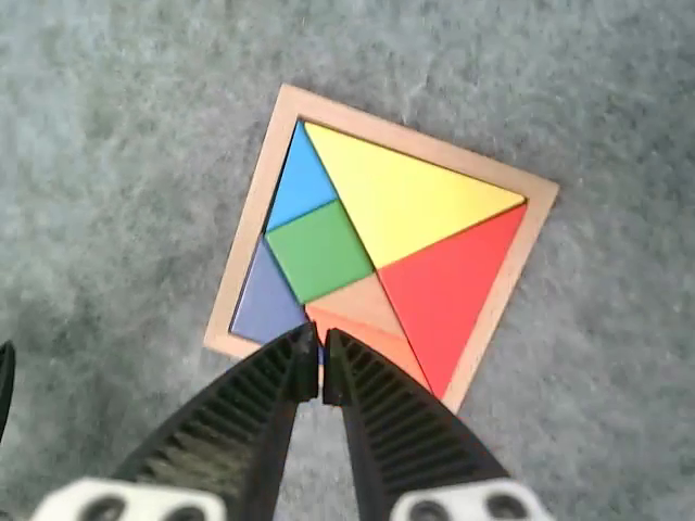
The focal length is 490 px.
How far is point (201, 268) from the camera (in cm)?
23.9
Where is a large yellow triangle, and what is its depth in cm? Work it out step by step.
Location: (406, 203)
Edge pixels: (378, 268), (415, 159)
Apparent size = sqrt((415 - 378)^2 + (268 - 159)^2) = 115 px
Physical size: about 5.0 cm
Distance from the camera = focal length * physical size / apparent size = 490 * 5.0 / 115 = 21.3 cm
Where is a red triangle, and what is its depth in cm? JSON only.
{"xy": [438, 287], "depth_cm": 21.7}
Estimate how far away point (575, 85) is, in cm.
20.6
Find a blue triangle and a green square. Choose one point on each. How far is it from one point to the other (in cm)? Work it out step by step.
Blue triangle: pixel (305, 189), depth: about 21.8 cm
Green square: pixel (317, 249), depth: about 22.1 cm
Difference in the image plane: about 2.7 cm
Depth difference = 22.1 - 21.8 = 0.3 cm
Straight-line distance = sqrt(difference in the image plane^2 + depth difference^2) = sqrt(2.7^2 + 0.3^2) = 2.7 cm
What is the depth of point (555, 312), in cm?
22.4
